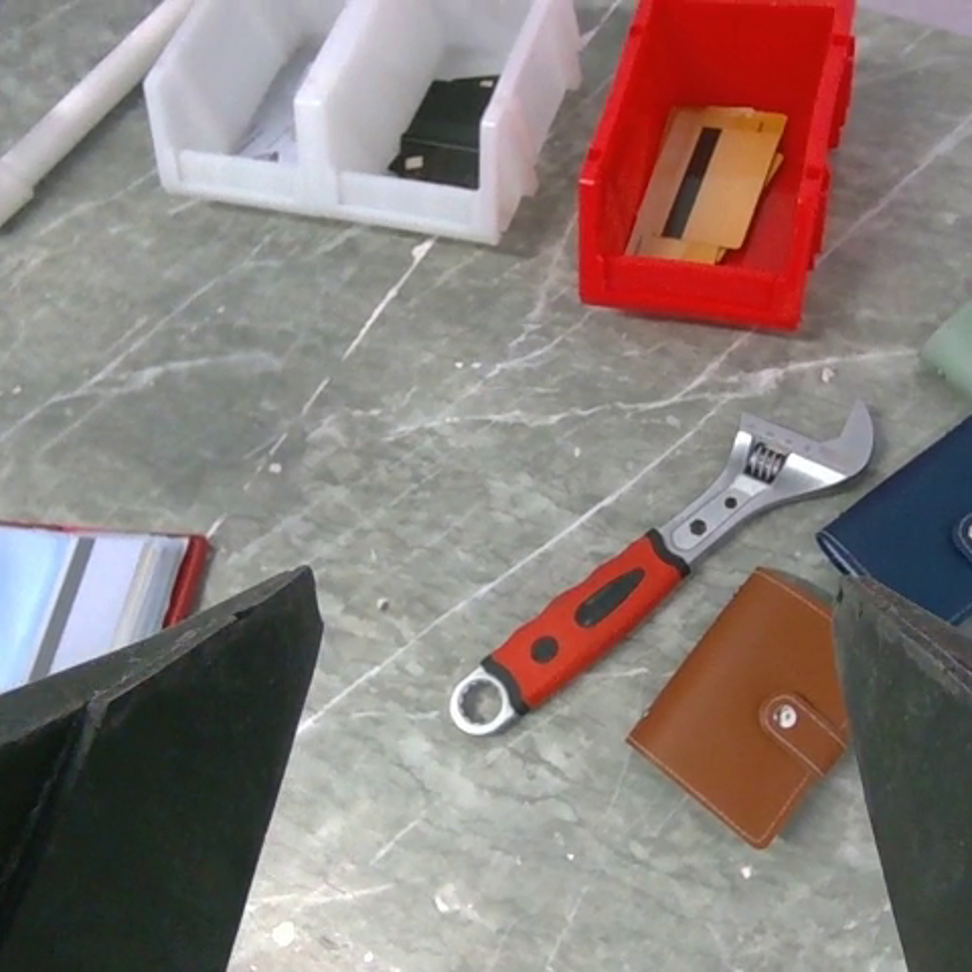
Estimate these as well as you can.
**How much further along its pointing direction must the tool tip go to reach the level of the card holder seen at (742, 727)?**
about 0.085 meters

